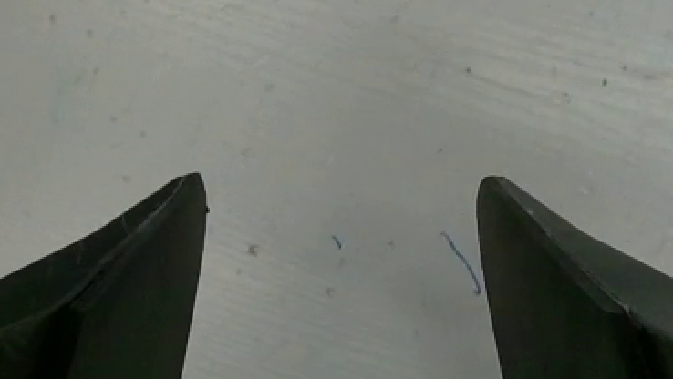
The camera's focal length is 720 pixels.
lateral correction for the blue fleck at pixel [447, 237]: Right: 0.036 metres.
forward fingertip travel left to the blue fleck at pixel [447, 237]: 0.042 metres.
